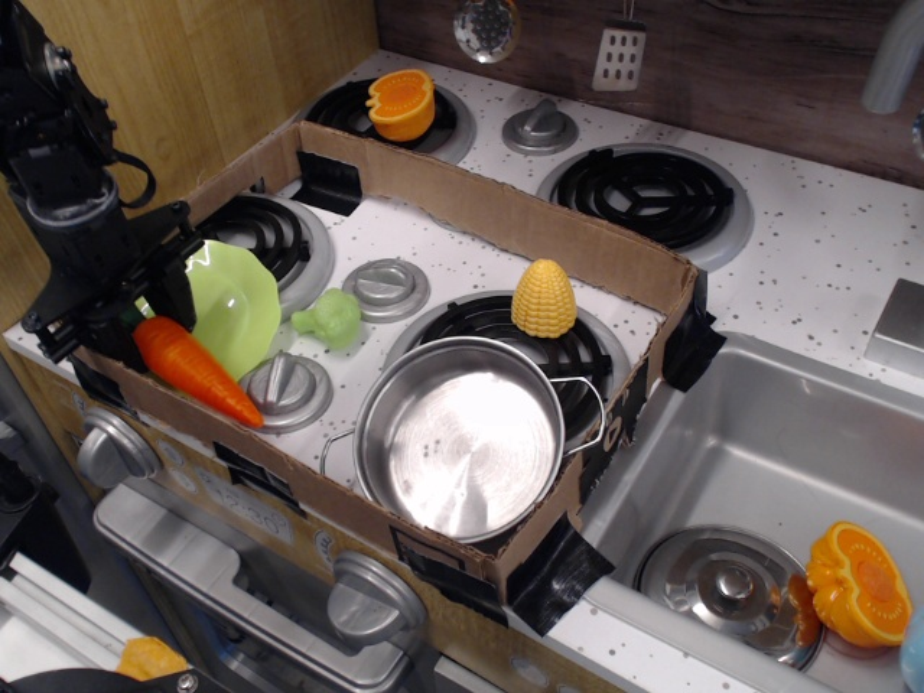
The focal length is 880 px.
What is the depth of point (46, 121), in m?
0.38
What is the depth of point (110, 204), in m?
0.40
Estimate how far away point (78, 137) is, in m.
0.38
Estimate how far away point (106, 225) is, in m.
0.41
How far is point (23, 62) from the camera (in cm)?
31.9
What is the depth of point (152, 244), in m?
0.44
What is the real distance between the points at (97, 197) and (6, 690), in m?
0.25
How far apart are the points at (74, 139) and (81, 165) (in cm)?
1.2
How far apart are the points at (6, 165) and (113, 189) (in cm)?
4.4
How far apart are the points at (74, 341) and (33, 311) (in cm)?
2.5
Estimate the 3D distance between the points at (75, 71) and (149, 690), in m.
0.26
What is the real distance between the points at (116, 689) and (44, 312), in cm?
21.6
